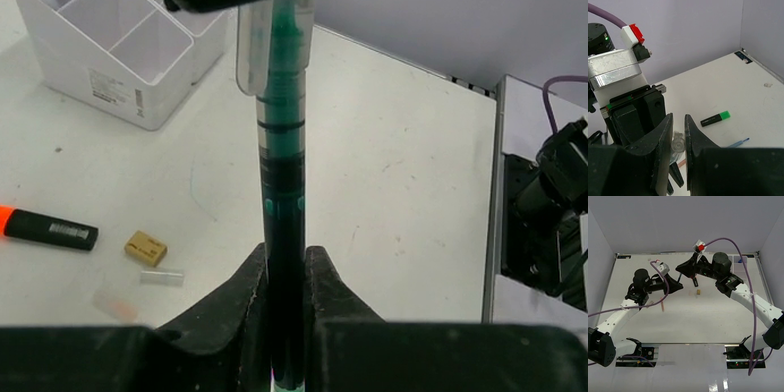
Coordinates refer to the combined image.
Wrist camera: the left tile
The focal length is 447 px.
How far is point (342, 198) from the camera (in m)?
0.519
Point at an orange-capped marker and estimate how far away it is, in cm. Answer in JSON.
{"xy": [33, 225], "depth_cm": 39.6}
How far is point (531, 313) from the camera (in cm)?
49.0
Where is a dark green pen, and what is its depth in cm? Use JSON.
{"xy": [284, 179], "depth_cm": 9.7}
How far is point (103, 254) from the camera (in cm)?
41.2
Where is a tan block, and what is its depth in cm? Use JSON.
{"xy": [145, 249], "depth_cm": 41.2}
